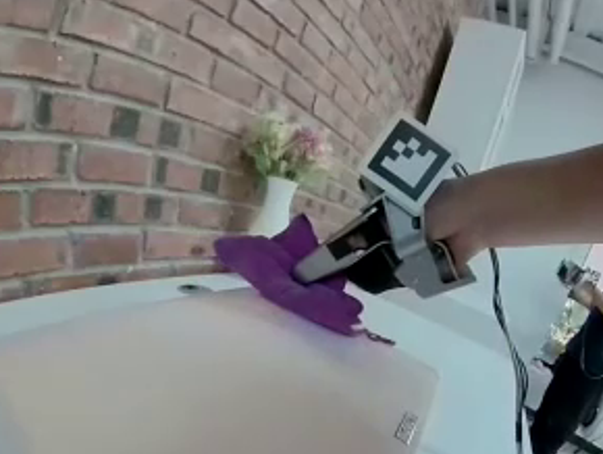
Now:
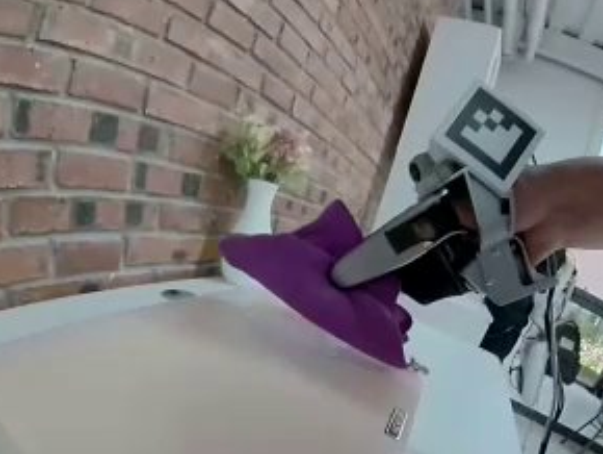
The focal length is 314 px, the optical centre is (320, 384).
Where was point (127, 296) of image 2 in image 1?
[143, 290]
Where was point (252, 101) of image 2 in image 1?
[273, 98]
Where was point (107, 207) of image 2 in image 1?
[127, 200]
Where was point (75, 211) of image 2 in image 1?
[96, 204]
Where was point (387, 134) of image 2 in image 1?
hidden
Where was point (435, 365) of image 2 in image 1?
[450, 369]
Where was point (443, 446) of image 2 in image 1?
[454, 452]
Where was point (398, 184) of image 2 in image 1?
hidden
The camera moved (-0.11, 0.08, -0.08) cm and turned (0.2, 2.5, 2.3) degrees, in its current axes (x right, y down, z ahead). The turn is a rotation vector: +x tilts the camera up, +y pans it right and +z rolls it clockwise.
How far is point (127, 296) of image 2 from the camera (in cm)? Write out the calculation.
Same point in image 1: (143, 290)
Lens distortion: too large to triangulate
Estimated depth ≈ 42.8 cm
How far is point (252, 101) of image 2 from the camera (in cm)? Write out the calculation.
Same point in image 1: (273, 98)
Lens distortion: too large to triangulate
Estimated depth ≈ 49.9 cm
